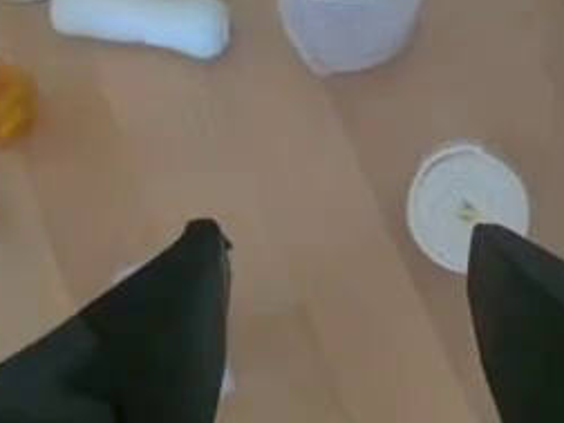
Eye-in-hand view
Query: From this vantage point, how far off is the spot at [318, 211]? Measure in cm. Digits only.
Result: 32.1
Query: Let me know the depth of the spot at [254, 202]. Measure in cm. Digits only.
Result: 32.4
Query: Between the spot at [72, 356] and the spot at [509, 135], how much farther out is the latter? Measure in cm. Digits only.
Result: 25.0
Query: Is the gap between the camera and the spot at [34, 377] smaller than 10cm?
Result: Yes
Query: how far away is the spot at [318, 211] from the spot at [72, 356]
Measure in cm. Digits only.
Result: 25.7
Query: Measure the straight-line distance from the spot at [34, 377] to the spot at [509, 135]. Measure in cm. Digits only.
Result: 28.6
Query: Find the distance between the spot at [341, 59] and the camera. Measure in cm. Digits only.
Result: 29.8
Query: Estimate the true distance between the spot at [341, 59] and the spot at [330, 296]. Measure in cm. Digits only.
Result: 10.3
